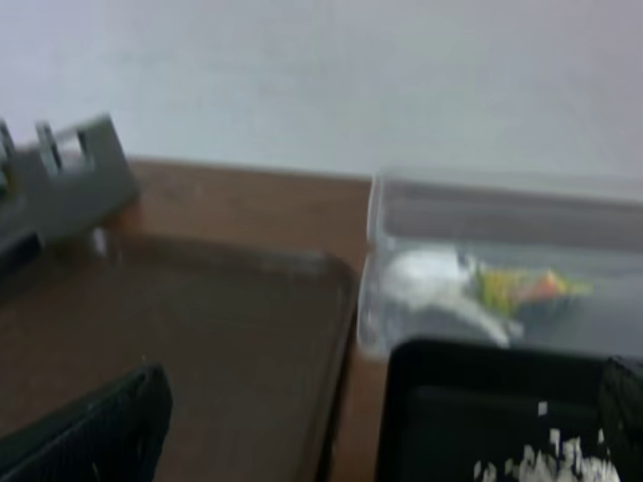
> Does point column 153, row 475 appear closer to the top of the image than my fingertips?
No.
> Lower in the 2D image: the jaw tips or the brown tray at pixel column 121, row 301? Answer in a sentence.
The jaw tips are lower in the 2D image.
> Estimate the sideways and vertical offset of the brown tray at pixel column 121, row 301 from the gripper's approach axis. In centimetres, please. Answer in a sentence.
The sideways and vertical offset from the gripper's axis to the brown tray at pixel column 121, row 301 is 21.6 cm left and 12.8 cm down.
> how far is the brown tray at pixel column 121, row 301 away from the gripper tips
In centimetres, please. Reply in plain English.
Straight-line range from the fingertips to the brown tray at pixel column 121, row 301: 34.5 cm.
